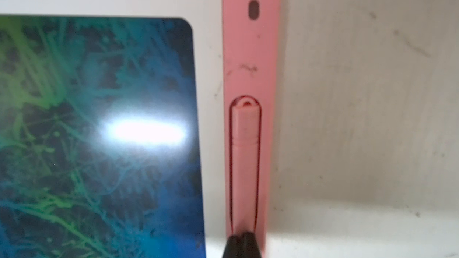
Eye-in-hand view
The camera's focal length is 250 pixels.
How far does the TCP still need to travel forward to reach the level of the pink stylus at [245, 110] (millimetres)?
7 mm from the fingertips.
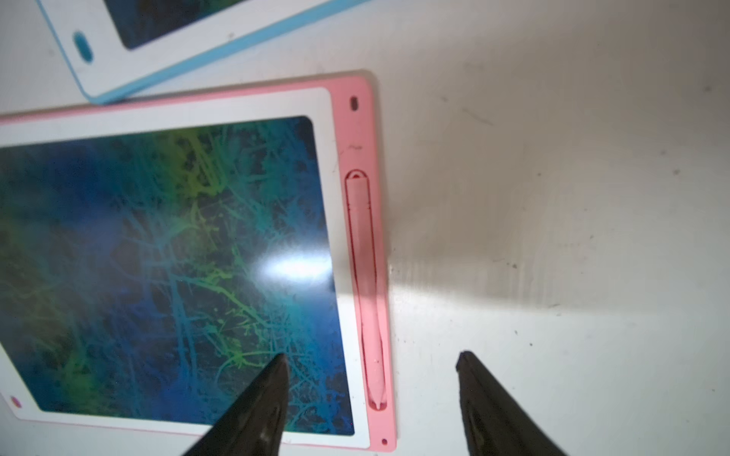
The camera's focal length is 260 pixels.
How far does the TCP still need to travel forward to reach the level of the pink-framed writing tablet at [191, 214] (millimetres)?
45 mm from the fingertips.
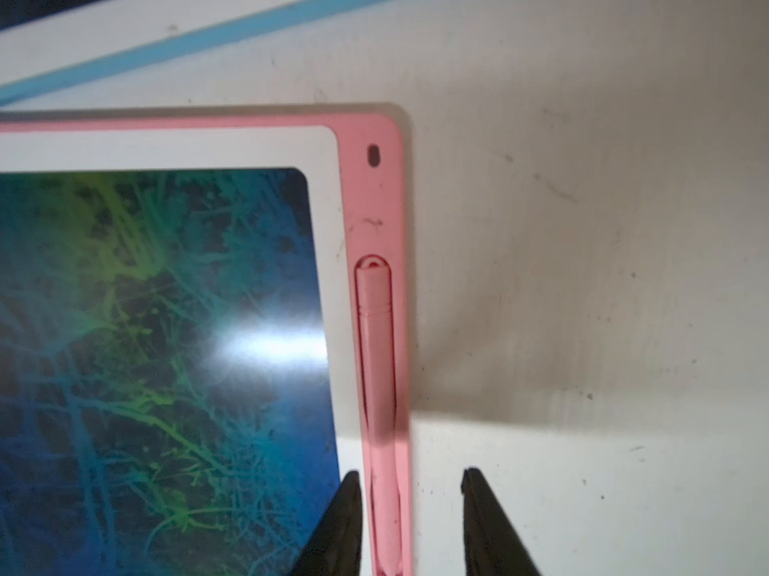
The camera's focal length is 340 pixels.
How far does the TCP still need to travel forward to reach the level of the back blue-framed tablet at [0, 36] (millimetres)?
33 mm from the fingertips.
